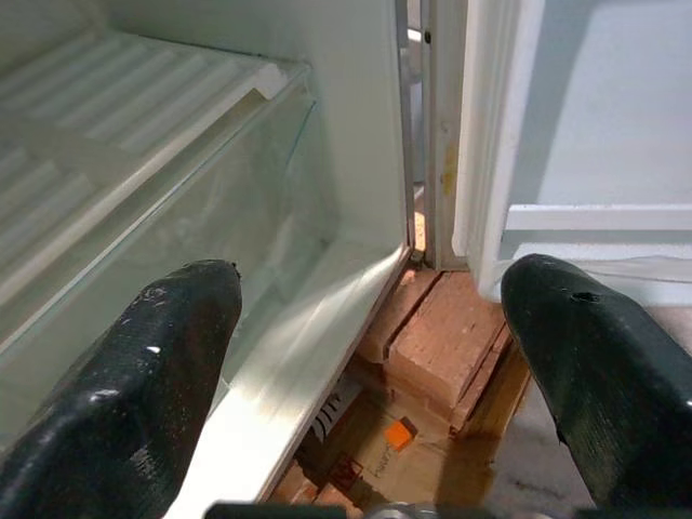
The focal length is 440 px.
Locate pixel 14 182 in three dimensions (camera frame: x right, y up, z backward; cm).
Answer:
(-22.4, 5.0, -28.8)

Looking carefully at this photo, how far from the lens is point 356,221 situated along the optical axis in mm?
533

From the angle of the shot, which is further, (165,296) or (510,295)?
(510,295)

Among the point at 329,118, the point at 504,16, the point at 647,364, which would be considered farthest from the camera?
the point at 329,118

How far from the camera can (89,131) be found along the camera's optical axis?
31.5 cm

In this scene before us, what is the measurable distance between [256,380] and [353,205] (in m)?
0.222

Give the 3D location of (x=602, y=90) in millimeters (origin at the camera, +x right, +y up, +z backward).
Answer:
(196, 130, -339)

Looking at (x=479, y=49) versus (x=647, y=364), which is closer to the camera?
(x=647, y=364)

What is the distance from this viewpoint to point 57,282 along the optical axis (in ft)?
0.814

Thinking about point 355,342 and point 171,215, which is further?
point 355,342

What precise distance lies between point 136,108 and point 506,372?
566 millimetres

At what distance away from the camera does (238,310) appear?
0.339 ft

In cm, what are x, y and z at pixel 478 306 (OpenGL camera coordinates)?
(15.5, -6.0, -53.4)

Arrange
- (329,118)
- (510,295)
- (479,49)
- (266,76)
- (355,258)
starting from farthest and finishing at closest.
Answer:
1. (355,258)
2. (329,118)
3. (266,76)
4. (479,49)
5. (510,295)

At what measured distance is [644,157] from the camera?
1.234 feet

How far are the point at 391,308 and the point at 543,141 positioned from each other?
25.9 cm

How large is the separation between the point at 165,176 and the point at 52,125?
111 millimetres

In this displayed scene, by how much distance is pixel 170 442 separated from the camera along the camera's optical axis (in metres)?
0.067

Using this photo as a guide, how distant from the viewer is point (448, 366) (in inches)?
19.56

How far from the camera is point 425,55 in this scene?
34.0 centimetres

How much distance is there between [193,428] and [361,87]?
36.4 centimetres

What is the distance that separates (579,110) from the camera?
35.6 cm

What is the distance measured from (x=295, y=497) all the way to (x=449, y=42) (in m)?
0.477
